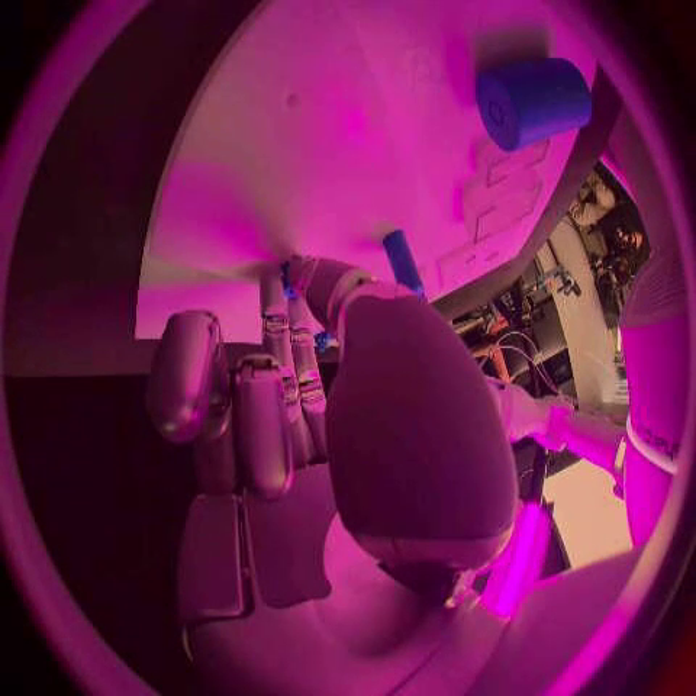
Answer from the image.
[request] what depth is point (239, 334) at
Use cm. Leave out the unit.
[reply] 18.8
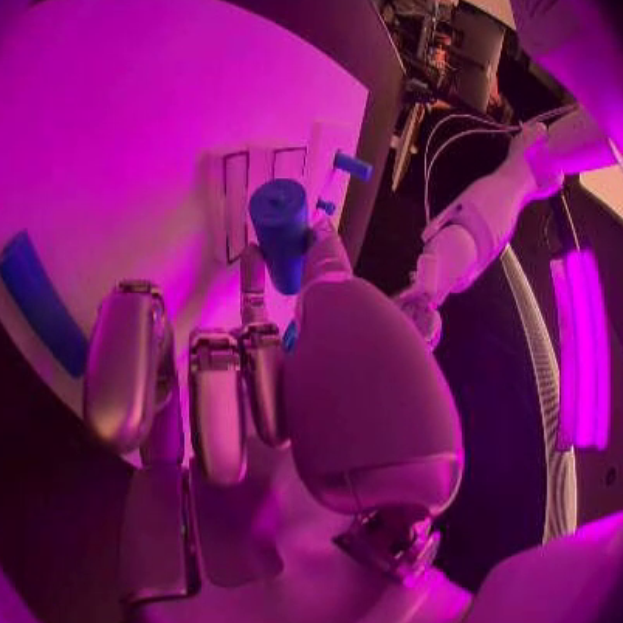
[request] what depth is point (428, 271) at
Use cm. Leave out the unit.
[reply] 32.5
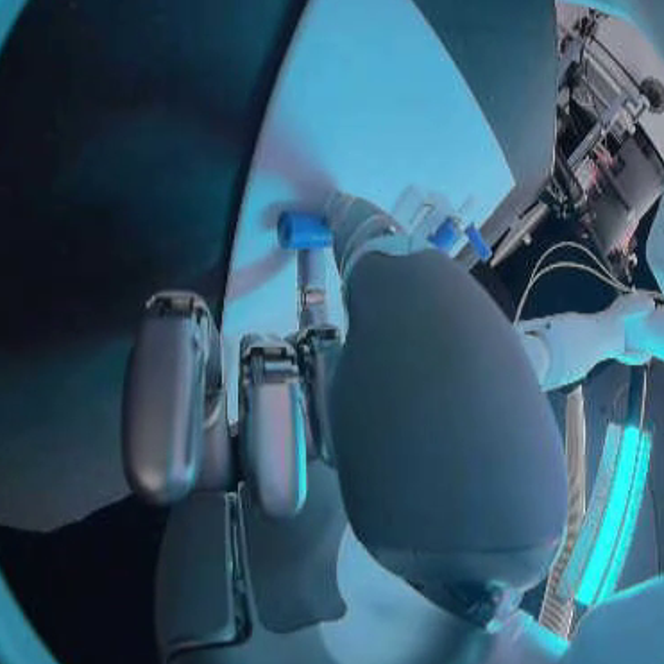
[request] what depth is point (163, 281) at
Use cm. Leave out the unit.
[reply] 10.0
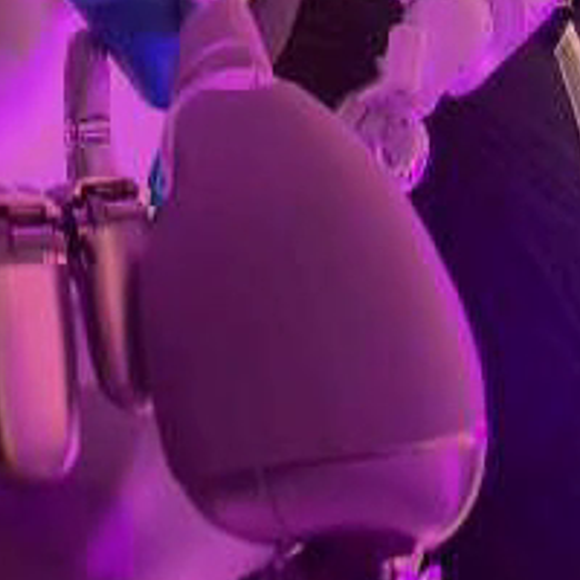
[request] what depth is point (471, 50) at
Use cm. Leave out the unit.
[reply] 34.2
